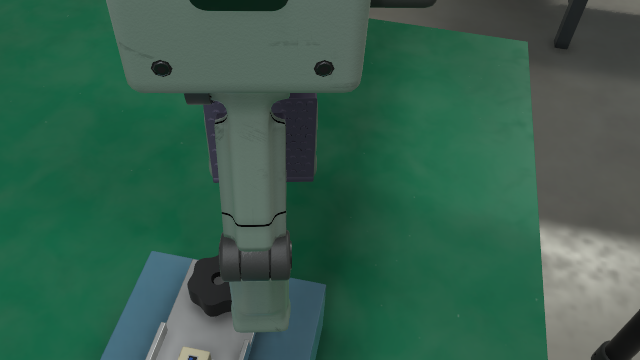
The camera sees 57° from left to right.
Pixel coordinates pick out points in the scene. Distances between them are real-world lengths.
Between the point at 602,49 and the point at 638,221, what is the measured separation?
0.768m

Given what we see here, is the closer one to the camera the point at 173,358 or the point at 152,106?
the point at 173,358

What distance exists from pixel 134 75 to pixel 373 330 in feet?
1.106

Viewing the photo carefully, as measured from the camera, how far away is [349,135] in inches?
22.03

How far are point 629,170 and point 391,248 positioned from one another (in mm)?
1445

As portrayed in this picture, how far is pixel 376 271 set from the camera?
1.509 feet

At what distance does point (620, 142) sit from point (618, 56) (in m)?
0.445

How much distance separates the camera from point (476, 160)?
0.545 metres

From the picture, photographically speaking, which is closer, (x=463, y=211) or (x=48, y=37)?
(x=463, y=211)

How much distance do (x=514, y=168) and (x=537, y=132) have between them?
4.292 feet

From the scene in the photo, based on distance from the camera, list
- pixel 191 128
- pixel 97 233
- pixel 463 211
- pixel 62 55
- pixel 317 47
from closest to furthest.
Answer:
1. pixel 317 47
2. pixel 97 233
3. pixel 463 211
4. pixel 191 128
5. pixel 62 55

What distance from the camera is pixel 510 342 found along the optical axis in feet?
1.394

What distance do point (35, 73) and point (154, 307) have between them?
349mm

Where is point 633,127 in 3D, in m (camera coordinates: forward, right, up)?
(1.789, 0.944, 0.158)

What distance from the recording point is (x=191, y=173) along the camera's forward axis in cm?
51.9

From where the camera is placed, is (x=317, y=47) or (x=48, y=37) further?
(x=48, y=37)

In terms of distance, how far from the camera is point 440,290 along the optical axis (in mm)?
451

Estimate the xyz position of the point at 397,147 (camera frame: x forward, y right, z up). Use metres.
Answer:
(0.552, 0.072, 0.030)

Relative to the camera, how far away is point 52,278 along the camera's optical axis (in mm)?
443

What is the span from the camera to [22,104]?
1.865 feet

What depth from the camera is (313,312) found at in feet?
1.222

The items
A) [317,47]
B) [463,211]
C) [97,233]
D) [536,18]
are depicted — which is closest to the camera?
[317,47]

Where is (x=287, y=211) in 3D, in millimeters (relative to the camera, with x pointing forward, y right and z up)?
(496, -27, -26)
